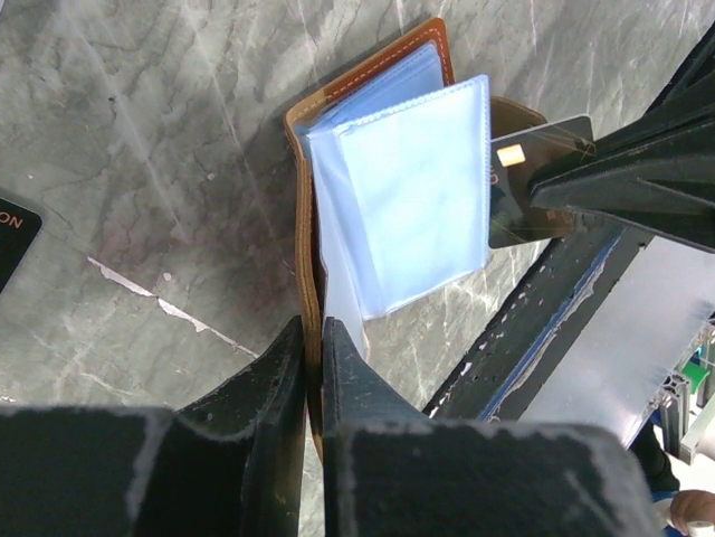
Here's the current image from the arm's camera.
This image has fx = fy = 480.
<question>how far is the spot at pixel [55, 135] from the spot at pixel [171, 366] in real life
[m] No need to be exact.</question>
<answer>0.09 metres</answer>
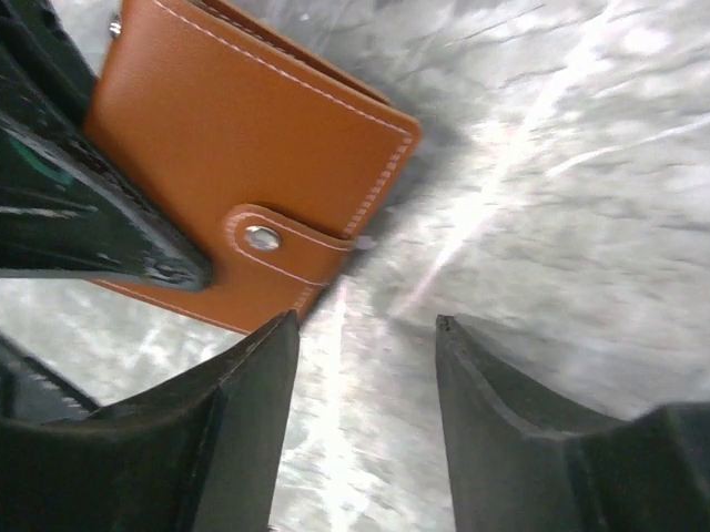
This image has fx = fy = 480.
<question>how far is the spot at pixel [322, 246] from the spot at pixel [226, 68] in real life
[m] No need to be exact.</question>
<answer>0.06 metres</answer>
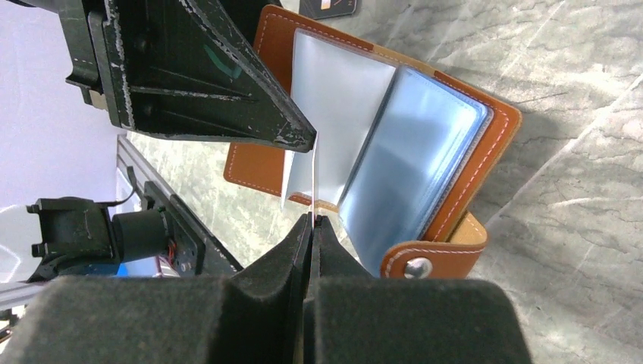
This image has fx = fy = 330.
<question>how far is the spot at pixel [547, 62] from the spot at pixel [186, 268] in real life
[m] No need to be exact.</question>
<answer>0.41 metres</answer>
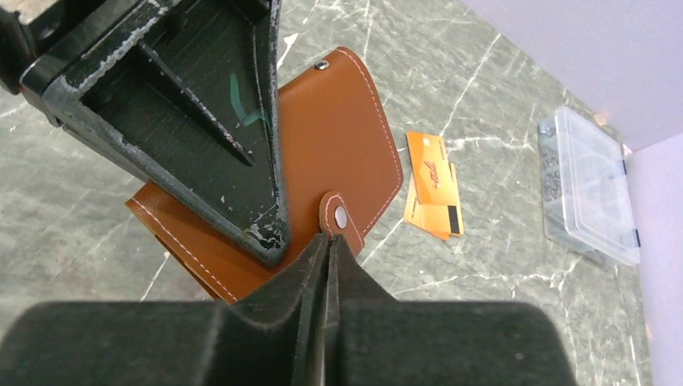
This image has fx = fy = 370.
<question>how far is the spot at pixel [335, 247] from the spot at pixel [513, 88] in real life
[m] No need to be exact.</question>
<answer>0.54 metres</answer>
